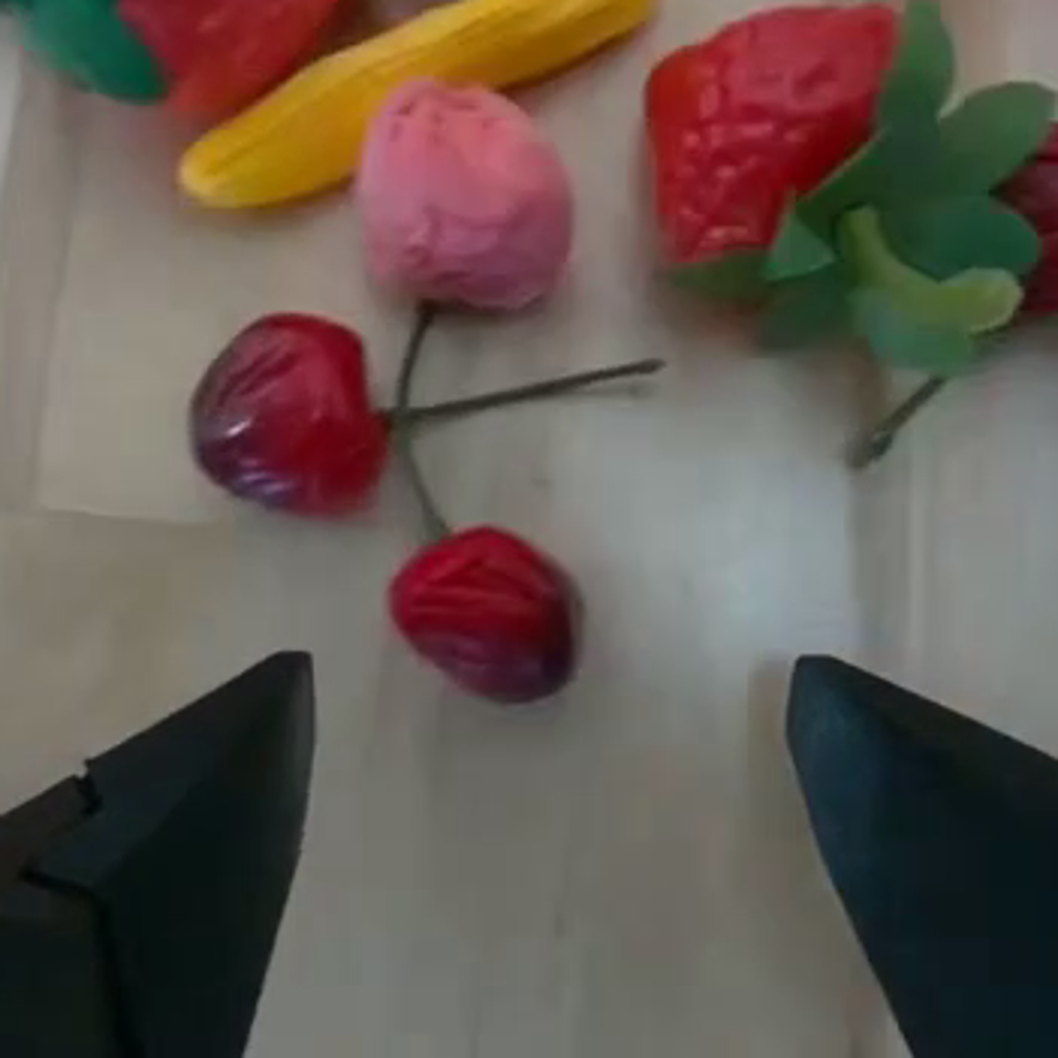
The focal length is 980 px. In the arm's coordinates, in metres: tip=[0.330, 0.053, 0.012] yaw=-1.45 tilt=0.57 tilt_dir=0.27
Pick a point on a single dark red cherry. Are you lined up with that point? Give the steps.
Single dark red cherry: pixel (483, 613)
Going straight down, the gripper lands at: (556, 696)
Gap right in the picture ≈ -0.008 m
Gap up in the picture ≈ 0.009 m
Picture right, in the arm's axes = (cos(yaw), sin(yaw)) = (cos(-1.45), sin(-1.45)) = (0.121, -0.993)
Picture up, in the arm's axes = (-sin(yaw), cos(yaw)) = (0.993, 0.121)
Move = gap right × picture right + gap up × picture up = -0.008 × (0.121, -0.993) + 0.009 × (0.993, 0.121) = (0.008, 0.009) m
Target = tip + move = (0.330, 0.053) + (0.008, 0.009) = (0.338, 0.062) m
Length of the move = √(0.008² + 0.009²) = 0.012 m
Lined up (within 0.02 m)? 0.012 < 0.02, so yes
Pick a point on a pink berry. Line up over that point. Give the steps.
Pink berry: pixel (459, 197)
Going straight down, the gripper lands at: (556, 696)
Gap right in the picture ≈ -0.009 m
Gap up in the picture ≈ 0.055 m
Picture right, in the arm's axes = (cos(yaw), sin(yaw)) = (cos(-1.45), sin(-1.45)) = (0.121, -0.993)
Picture up, in the arm's axes = (-sin(yaw), cos(yaw)) = (0.993, 0.121)
Move = gap right × picture right + gap up × picture up = -0.009 × (0.121, -0.993) + 0.055 × (0.993, 0.121) = (0.054, 0.016) m
Target = tip + move = (0.330, 0.053) + (0.054, 0.016) = (0.384, 0.069) m
Length of the move = √(0.054² + 0.016²) = 0.056 m
Already lined up (within 0.02 m)? 0.056 ≥ 0.02, so no
